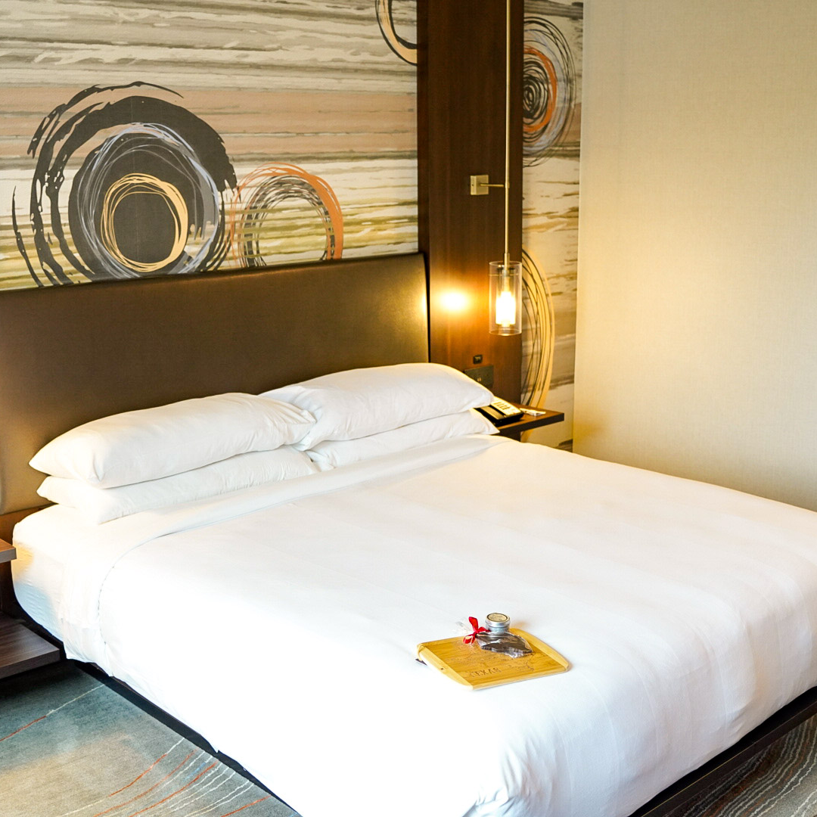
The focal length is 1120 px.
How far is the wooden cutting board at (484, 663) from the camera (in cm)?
210.5
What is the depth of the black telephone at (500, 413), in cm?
403.5
